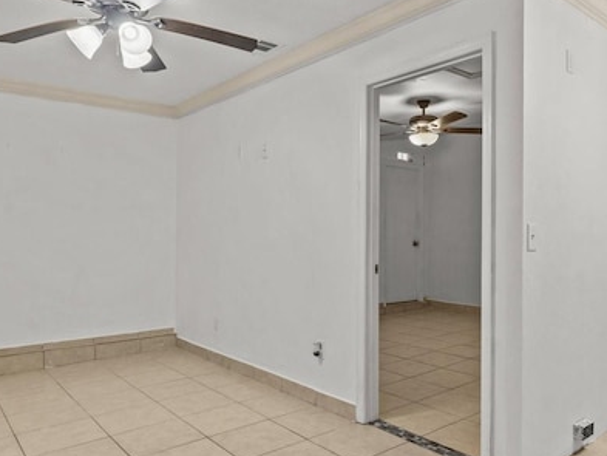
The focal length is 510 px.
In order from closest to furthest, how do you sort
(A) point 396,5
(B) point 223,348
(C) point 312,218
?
1. (A) point 396,5
2. (C) point 312,218
3. (B) point 223,348

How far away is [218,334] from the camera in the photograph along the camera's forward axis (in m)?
4.49

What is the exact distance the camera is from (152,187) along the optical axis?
16.9ft

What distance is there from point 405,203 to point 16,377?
16.9 ft

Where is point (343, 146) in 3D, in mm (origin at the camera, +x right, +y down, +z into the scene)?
(260, -509, 3200)

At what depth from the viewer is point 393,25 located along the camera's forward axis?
2829mm

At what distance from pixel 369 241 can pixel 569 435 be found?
1456 mm

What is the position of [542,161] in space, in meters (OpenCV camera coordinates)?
(1.11, -0.31, 2.27)

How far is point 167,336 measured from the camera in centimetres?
514

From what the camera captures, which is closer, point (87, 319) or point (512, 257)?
point (512, 257)

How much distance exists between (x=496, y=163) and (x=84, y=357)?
3.99 metres

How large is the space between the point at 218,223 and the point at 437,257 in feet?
13.2

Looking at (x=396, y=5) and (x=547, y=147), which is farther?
(x=396, y=5)

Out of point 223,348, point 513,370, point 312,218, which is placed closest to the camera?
point 513,370

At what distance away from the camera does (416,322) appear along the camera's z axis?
639cm

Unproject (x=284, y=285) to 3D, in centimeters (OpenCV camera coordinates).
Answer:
(-12, 41, 368)

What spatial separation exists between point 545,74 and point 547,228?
2.33 feet

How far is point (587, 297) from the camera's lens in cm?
256

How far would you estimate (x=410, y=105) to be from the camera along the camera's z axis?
5530mm

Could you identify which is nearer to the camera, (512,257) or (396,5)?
(512,257)

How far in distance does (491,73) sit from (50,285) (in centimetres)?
401

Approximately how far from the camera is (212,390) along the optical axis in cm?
375

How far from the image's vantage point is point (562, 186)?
239 cm
